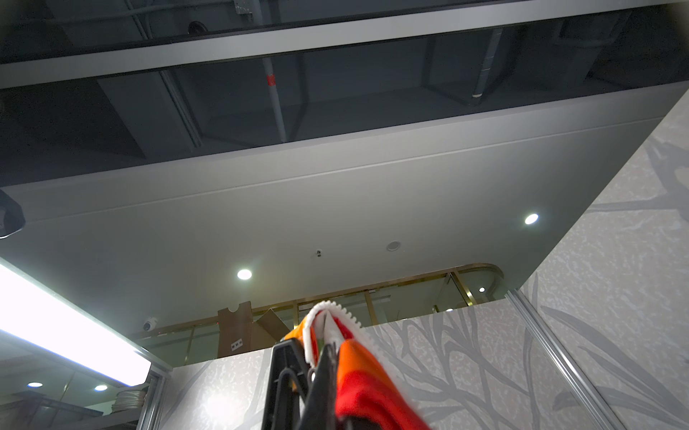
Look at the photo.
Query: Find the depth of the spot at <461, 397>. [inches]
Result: approximately 23.2 inches
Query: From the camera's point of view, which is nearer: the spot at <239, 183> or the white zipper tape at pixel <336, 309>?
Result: the white zipper tape at pixel <336, 309>
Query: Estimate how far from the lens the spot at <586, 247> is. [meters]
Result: approximately 0.533 meters
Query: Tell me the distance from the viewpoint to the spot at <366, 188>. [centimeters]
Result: approximately 179.2 centimeters
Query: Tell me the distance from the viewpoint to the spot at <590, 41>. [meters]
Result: approximately 1.752 meters
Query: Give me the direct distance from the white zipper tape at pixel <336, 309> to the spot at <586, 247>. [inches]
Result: approximately 26.9 inches
